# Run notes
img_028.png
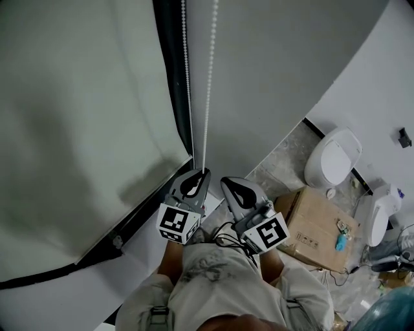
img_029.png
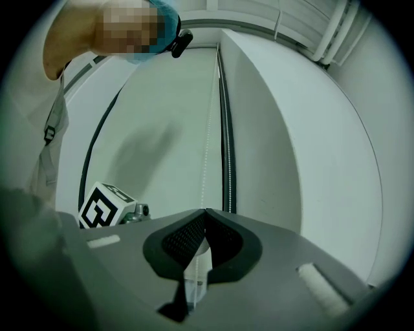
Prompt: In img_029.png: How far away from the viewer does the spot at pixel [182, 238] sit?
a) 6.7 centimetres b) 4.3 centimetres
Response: a)

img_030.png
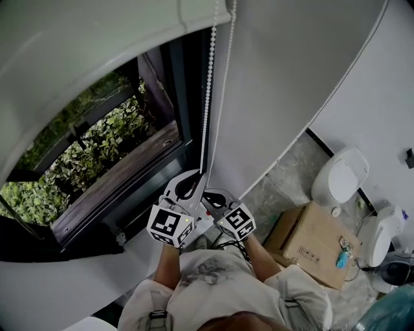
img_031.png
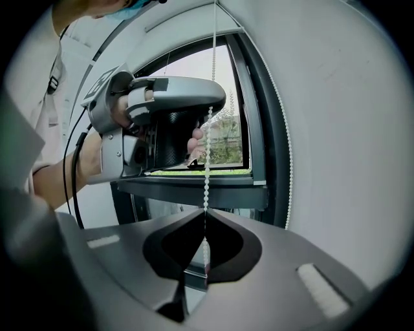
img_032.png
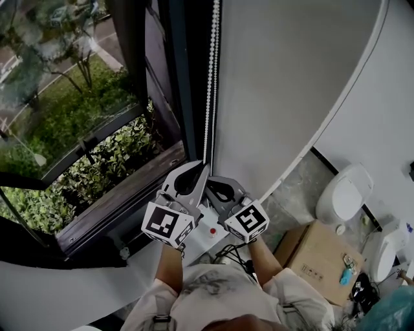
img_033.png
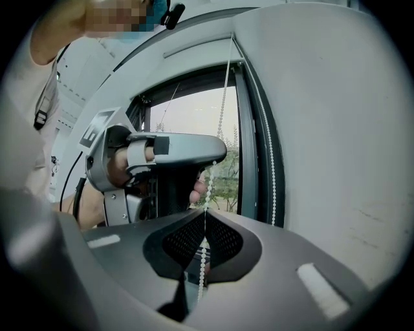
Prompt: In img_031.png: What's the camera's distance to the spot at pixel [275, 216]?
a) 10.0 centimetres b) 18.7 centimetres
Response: b)

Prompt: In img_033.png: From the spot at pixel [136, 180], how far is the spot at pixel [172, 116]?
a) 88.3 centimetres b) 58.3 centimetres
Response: b)

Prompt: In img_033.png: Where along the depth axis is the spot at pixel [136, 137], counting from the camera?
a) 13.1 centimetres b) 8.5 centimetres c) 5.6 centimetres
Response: b)

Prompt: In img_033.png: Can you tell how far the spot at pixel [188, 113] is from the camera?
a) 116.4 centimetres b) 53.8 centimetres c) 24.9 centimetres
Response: b)

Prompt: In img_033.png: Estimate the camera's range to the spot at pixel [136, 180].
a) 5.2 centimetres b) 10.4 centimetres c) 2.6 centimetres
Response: b)

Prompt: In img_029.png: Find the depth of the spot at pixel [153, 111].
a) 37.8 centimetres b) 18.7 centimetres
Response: a)

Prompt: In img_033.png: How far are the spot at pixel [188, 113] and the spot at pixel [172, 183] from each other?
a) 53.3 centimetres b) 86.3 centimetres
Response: a)

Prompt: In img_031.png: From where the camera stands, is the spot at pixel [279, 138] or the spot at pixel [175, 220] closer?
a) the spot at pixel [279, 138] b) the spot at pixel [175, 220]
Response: b)

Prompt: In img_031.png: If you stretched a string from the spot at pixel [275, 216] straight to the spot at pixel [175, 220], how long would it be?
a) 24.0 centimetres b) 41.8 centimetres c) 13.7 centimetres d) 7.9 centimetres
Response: a)

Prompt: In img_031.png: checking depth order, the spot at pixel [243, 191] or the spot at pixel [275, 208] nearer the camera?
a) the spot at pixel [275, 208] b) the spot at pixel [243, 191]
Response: a)

